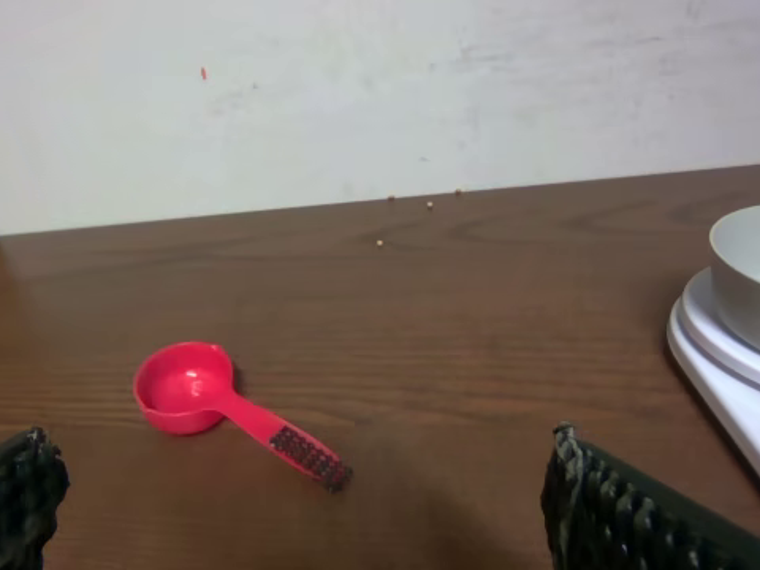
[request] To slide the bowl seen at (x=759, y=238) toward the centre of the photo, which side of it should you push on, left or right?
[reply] right
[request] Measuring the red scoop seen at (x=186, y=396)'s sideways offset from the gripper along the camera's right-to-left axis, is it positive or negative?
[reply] positive
